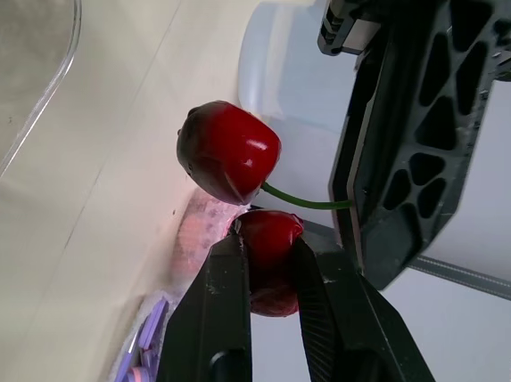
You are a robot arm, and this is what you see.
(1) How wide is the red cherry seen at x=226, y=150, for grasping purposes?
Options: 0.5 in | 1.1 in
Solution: 1.1 in
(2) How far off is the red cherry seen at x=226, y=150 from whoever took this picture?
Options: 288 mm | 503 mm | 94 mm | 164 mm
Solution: 94 mm
